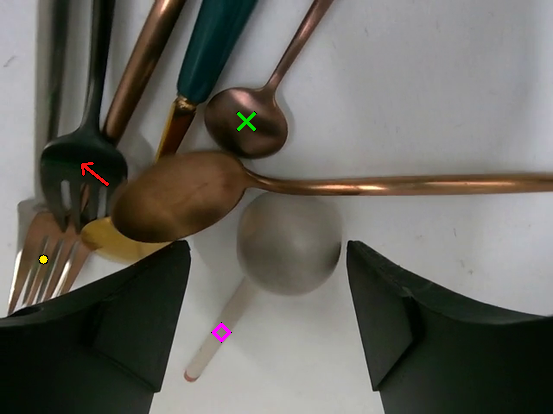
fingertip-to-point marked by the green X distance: 2.3 inches
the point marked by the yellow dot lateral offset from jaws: Left by 4.0 inches
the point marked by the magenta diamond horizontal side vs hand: Left
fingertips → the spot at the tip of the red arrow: 3.1 inches
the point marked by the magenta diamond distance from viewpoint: 8.2 inches
